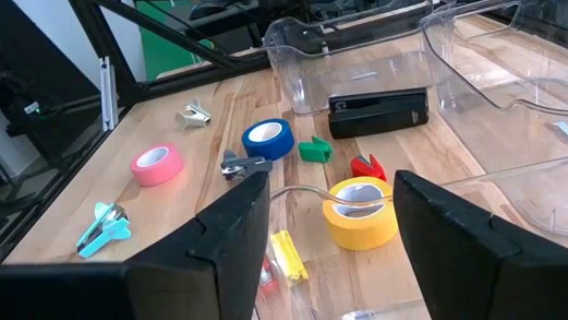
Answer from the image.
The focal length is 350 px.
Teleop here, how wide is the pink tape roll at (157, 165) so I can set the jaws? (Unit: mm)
59 millimetres
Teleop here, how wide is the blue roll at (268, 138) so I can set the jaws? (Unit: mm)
59 millimetres
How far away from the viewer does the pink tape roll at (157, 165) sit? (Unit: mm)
432 millimetres
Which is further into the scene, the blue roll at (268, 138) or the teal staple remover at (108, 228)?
the blue roll
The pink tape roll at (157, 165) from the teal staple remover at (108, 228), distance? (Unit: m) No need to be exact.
0.10 metres
